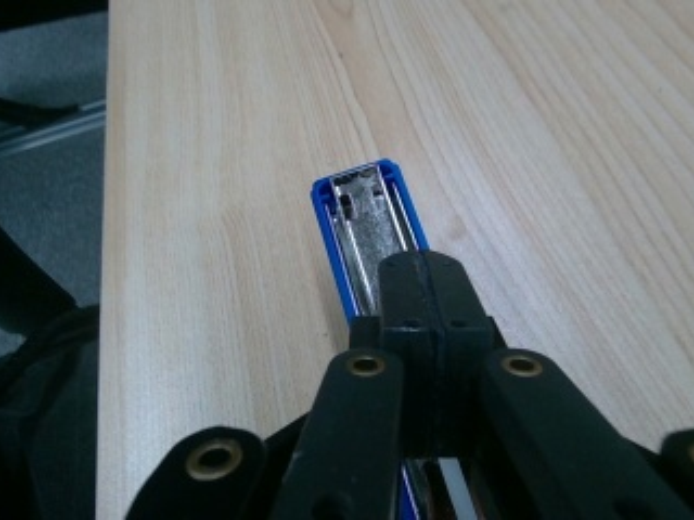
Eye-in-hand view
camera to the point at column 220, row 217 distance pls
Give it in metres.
0.189 metres or so.
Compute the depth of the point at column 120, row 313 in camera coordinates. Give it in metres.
The camera is 0.177 metres from the point at column 120, row 313.
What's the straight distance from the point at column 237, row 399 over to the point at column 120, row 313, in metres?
Just about 0.059 metres.
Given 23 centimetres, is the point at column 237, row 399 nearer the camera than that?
yes
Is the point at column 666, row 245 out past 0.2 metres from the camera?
no
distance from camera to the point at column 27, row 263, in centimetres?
It's 35.3 centimetres away.
